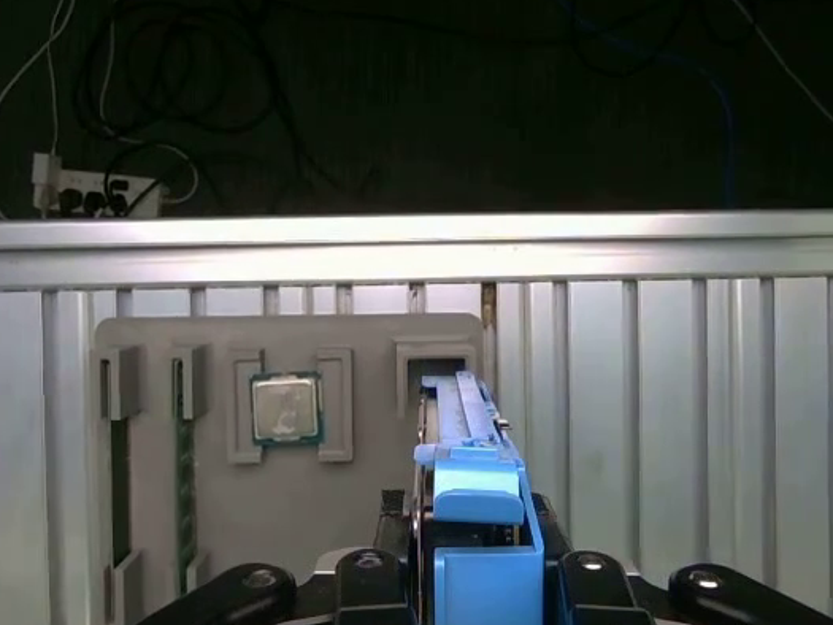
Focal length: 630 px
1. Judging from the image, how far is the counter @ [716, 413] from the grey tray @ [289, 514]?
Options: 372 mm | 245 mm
245 mm
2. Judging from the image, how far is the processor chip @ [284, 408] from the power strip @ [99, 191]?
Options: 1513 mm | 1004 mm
1004 mm
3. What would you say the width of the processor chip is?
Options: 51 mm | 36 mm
36 mm
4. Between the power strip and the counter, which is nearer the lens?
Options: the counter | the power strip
the counter
